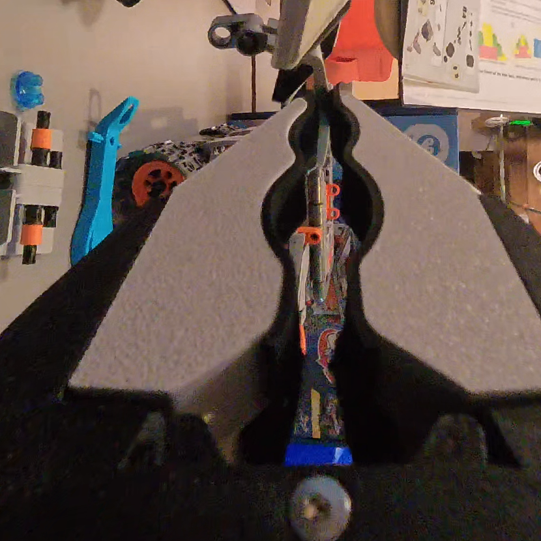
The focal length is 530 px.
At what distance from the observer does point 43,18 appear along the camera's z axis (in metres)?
0.229

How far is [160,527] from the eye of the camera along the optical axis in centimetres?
5.7

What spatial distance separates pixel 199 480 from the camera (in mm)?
59

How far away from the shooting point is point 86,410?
0.229 ft

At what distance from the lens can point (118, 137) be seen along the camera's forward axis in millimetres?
306

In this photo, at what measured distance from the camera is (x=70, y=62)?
0.828 ft

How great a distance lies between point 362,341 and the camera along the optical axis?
0.256 ft

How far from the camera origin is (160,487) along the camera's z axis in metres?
0.059

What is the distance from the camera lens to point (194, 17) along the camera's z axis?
402 millimetres
